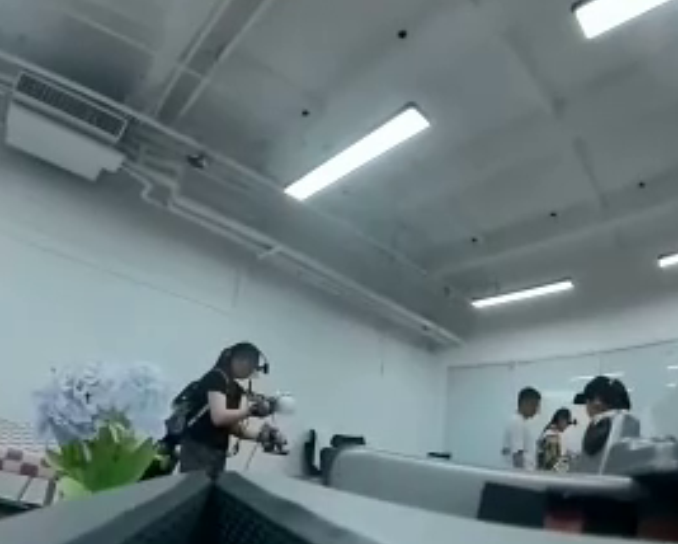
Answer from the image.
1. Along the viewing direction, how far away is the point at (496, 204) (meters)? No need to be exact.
4.7 metres
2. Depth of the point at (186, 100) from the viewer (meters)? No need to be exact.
3.0 metres
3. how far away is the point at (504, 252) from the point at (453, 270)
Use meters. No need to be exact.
0.8 metres
